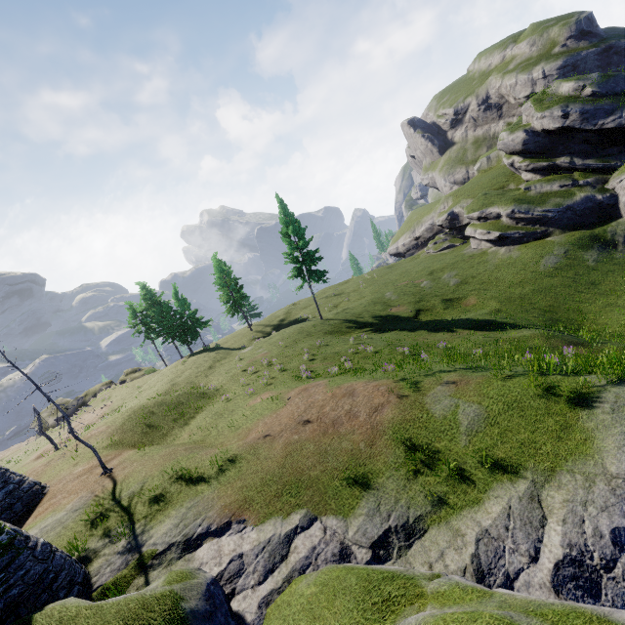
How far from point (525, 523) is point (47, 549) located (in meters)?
13.9

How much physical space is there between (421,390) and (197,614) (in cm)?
1018

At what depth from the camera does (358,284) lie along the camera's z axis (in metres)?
51.1

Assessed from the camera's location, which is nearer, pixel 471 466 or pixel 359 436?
pixel 471 466

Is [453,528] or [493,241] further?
[493,241]

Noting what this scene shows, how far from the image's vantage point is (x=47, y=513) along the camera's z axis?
14.5 m

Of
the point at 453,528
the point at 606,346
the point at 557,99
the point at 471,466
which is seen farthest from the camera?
the point at 557,99

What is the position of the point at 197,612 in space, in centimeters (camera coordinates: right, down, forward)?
(-278, 727, 756)

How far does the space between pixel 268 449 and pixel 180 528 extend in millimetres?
4168

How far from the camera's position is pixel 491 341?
22000 mm

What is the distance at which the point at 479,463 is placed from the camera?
9758 millimetres

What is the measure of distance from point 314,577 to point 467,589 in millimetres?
3932

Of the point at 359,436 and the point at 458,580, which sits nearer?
the point at 458,580

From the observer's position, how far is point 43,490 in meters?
16.7

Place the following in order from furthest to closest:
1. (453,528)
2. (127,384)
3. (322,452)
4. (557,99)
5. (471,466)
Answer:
(127,384) → (557,99) → (322,452) → (471,466) → (453,528)

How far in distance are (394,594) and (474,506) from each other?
3.73 metres

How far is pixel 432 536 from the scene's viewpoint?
8.78 metres

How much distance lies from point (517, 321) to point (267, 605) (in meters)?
26.0

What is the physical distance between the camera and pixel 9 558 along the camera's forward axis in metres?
8.78

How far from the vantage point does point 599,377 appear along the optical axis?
10055mm

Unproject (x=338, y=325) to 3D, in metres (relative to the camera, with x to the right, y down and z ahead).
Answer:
(2.89, 1.47, 34.91)

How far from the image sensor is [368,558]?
885cm

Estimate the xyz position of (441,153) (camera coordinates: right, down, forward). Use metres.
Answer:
(28.88, -35.42, 69.75)
